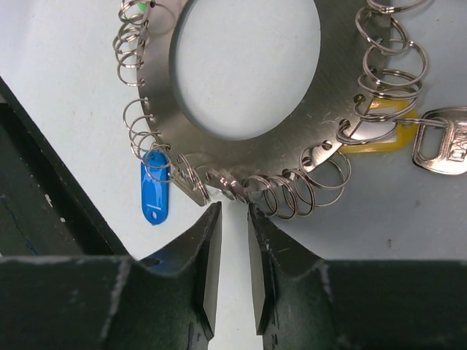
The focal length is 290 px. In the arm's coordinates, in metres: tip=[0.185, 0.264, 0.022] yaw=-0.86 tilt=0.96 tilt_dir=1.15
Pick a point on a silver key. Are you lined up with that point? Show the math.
Silver key: pixel (441, 146)
Spot straight below the gripper: (243, 206)
Offset right in the image ≈ 0.090 m
Offset up in the image ≈ 0.031 m
Image right, in the arm's axes = (cos(yaw), sin(yaw)) = (cos(-0.86), sin(-0.86)) = (0.652, -0.758)
Image up, in the arm's axes = (-sin(yaw), cos(yaw)) = (0.758, 0.652)
Move = offset right × image right + offset up × image up = 0.090 × (0.652, -0.758) + 0.031 × (0.758, 0.652) = (0.082, -0.048) m
New position = tip + move = (0.185, 0.264) + (0.082, -0.048) = (0.267, 0.216) m
Distance to move = √(0.082² + (-0.048)²) = 0.095 m
Lined up (within 0.02 m)? 0.095 ≥ 0.02, so no
